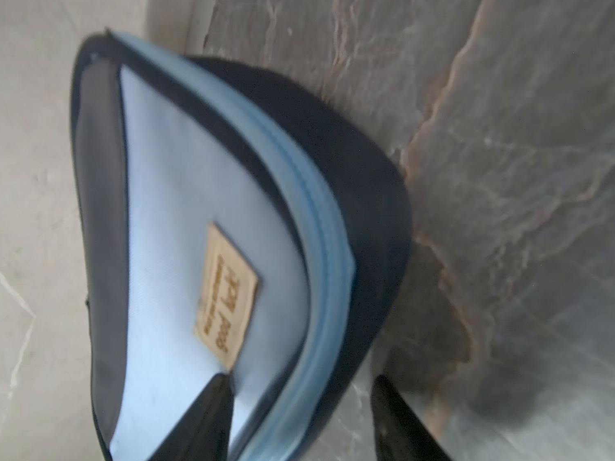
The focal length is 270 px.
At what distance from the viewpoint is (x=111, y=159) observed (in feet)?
0.277

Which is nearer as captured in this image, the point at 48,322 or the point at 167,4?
the point at 167,4

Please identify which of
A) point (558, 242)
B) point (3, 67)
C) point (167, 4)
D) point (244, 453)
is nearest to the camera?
point (558, 242)

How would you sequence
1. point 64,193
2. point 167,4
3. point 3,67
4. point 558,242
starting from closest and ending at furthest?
point 558,242 → point 3,67 → point 167,4 → point 64,193

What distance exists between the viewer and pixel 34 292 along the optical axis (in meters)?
0.181

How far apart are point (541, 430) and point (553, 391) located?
0.039ft

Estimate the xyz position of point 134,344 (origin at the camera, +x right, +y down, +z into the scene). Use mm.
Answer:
(-79, 49, 124)

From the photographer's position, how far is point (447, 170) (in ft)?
0.236

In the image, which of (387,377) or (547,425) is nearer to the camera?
(547,425)

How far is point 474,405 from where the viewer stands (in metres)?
0.081

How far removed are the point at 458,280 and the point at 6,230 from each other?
216 millimetres

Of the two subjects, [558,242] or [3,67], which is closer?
[558,242]

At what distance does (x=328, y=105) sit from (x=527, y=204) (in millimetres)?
58

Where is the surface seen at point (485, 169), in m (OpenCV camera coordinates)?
(0.043, -0.014, 0.067)

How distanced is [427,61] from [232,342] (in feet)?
0.292

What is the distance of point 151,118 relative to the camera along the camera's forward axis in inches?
2.67

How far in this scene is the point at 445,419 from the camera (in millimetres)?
87

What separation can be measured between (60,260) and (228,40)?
17.6 cm

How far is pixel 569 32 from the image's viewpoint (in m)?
0.055

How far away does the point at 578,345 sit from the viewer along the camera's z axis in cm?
6.5

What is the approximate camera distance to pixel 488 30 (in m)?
0.062

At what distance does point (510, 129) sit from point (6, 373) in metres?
0.346

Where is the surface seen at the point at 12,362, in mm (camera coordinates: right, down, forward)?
(-230, 96, 208)
